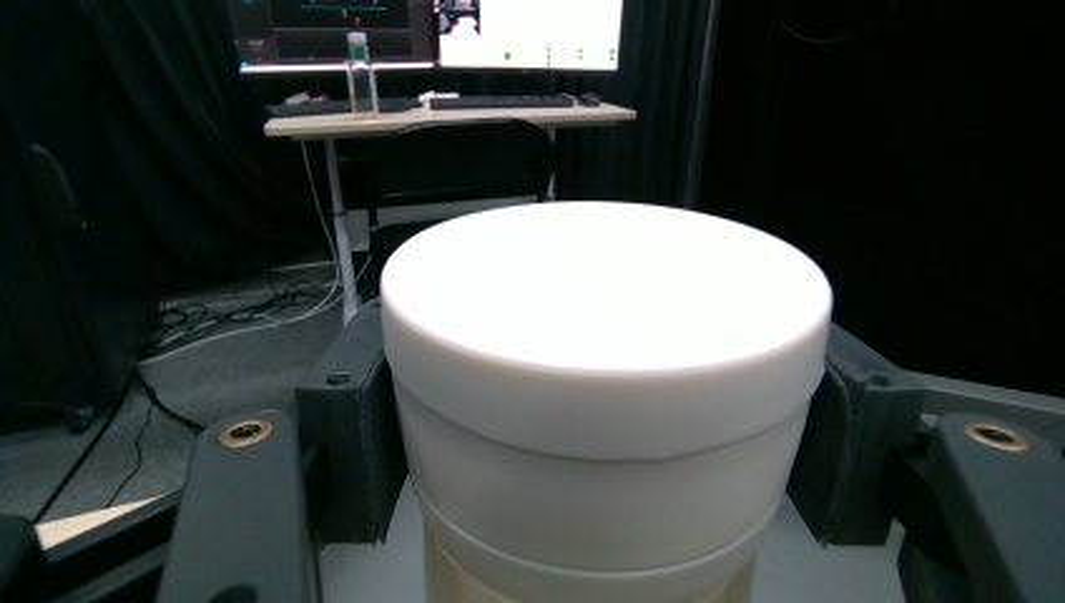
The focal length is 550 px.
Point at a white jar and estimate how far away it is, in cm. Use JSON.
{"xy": [604, 378], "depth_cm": 5.4}
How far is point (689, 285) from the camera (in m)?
0.071
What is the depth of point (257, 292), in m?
2.046
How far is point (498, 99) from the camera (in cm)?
173.0
